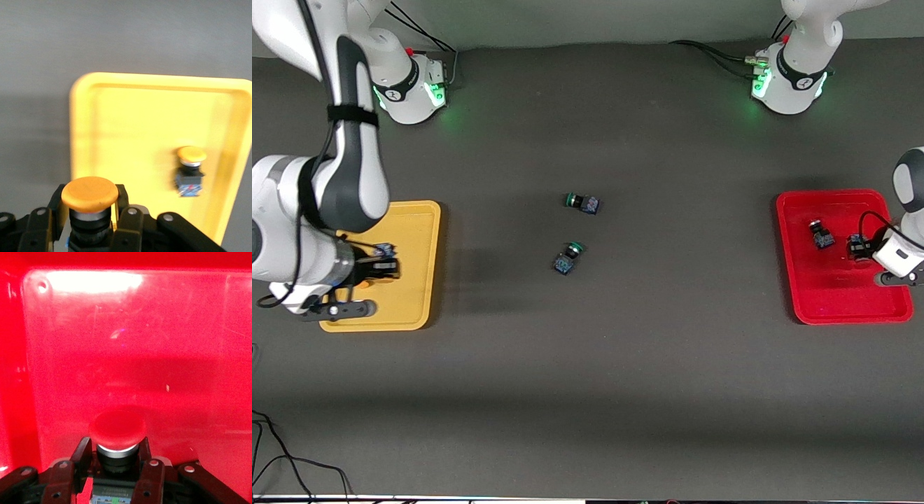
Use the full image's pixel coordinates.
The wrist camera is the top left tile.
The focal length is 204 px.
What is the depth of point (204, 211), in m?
0.37
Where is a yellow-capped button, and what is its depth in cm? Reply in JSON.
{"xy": [89, 196], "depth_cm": 13.2}
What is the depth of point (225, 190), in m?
0.33
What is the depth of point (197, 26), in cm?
27.7
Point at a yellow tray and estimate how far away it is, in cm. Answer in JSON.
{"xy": [141, 125], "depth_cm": 32.4}
